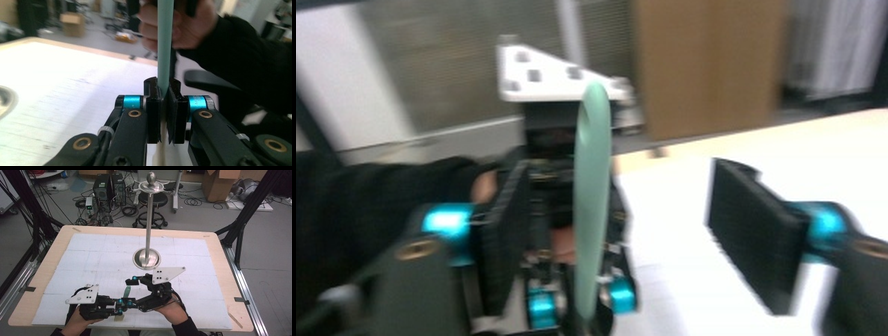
Prompt: Estimate the distance between the camera and the strip at pixel 592,200.
Response: Looks like 0.092 metres.

Prompt: i need the depth for point 308,164
Response: 0.345 metres.

Prompt: Straight-line distance, point 625,56 to the strip at pixel 592,200?
Response: About 2.448 metres, straight-line.

